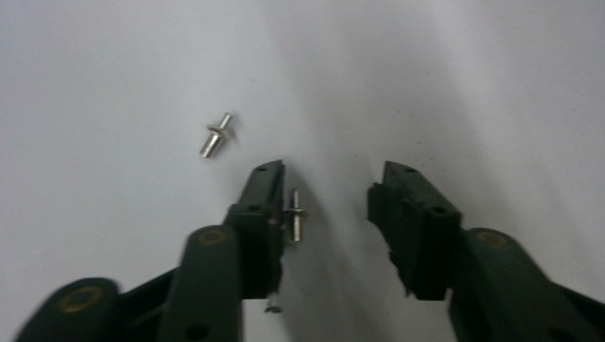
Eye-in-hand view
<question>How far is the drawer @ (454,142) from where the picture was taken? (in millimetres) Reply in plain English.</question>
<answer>The camera can't see the drawer from here.</answer>
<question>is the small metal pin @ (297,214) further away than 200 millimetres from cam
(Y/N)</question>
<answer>N.</answer>
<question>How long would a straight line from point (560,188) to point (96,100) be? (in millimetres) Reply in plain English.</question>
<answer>Point (560,188) and point (96,100) sit about 174 millimetres from each other.</answer>
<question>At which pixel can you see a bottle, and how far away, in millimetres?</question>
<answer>I can't spot any bottle.</answer>
